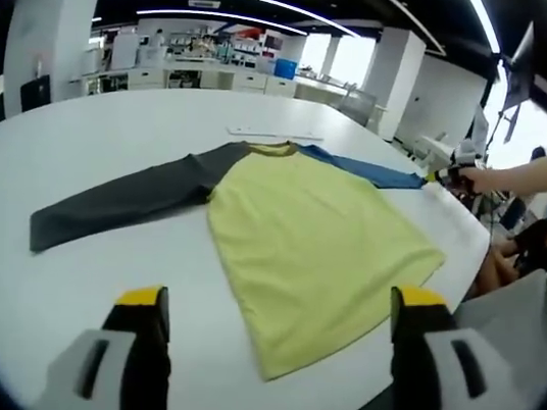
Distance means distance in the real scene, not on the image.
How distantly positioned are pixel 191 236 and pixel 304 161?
1.035 ft

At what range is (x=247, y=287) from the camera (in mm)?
212

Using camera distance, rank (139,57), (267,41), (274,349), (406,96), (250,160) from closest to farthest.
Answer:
(274,349), (250,160), (139,57), (406,96), (267,41)

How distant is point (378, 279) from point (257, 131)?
477 millimetres

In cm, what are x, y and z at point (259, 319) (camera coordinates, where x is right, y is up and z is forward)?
(-1.4, -11.1, 18.6)

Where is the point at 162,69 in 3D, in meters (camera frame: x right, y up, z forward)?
(-1.170, 1.399, 1.695)

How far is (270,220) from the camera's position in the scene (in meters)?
0.30

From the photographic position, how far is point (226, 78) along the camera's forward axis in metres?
2.26

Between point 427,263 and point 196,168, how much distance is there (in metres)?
0.44

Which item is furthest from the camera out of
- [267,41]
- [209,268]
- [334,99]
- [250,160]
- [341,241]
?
[267,41]

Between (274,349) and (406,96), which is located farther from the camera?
(406,96)

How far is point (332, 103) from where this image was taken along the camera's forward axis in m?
2.85

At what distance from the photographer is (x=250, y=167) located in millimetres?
400

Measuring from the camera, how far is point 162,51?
1596 mm

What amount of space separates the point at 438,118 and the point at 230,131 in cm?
506.5

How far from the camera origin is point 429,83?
338.3 cm

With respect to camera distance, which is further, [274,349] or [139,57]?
[139,57]

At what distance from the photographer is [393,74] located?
10.474 feet

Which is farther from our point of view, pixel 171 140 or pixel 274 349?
pixel 171 140

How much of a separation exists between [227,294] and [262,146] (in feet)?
1.20

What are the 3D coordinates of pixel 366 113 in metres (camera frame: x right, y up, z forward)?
(1.299, 1.270, 2.600)

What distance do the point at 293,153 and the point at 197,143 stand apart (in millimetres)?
223

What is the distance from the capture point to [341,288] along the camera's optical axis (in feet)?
0.76
